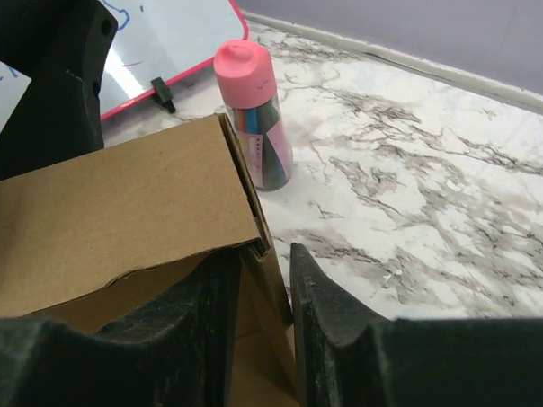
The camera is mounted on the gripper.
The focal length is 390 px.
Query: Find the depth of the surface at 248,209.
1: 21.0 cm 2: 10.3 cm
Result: 2
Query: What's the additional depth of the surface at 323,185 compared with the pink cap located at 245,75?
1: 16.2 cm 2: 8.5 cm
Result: 2
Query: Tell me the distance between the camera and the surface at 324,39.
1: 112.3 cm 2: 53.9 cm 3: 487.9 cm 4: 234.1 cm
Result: 2
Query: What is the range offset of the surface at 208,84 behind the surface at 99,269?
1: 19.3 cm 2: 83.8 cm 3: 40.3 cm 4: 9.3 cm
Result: 3
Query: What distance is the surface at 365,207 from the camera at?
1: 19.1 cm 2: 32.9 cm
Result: 2
